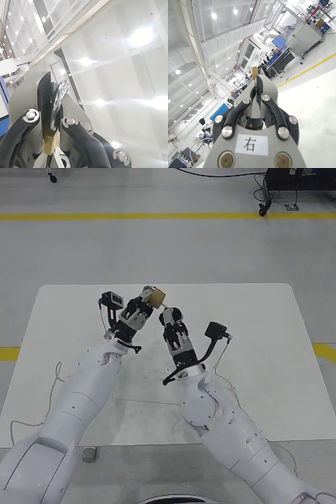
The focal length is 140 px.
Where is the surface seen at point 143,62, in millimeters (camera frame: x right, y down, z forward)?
(2290, -842, 6120)

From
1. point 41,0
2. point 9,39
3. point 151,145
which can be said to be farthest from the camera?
point 9,39

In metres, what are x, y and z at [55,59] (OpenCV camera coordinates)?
(-1.868, -1.599, 9.358)

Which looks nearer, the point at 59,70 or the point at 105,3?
the point at 105,3

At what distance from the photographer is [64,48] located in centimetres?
867.1

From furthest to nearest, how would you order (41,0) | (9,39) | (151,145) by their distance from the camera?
(9,39) > (41,0) > (151,145)

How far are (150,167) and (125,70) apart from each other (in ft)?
16.032

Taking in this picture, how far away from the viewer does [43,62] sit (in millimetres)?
10049

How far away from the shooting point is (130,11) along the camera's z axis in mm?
5720

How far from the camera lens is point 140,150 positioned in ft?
24.481

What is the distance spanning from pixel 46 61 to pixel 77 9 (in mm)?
4555

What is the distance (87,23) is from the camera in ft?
22.721

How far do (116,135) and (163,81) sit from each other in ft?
12.876

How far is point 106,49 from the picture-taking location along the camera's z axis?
6978 millimetres

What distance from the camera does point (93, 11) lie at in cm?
625.5

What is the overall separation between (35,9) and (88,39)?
3.890 m

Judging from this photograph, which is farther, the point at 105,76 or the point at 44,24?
the point at 44,24

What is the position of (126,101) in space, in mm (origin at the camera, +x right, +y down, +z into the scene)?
(1946, 803, 7150)

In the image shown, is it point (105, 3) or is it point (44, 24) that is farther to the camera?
point (44, 24)

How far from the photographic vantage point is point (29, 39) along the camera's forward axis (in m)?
9.280

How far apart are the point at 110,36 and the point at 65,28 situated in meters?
2.129

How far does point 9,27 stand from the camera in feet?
30.402

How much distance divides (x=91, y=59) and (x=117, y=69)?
1459mm
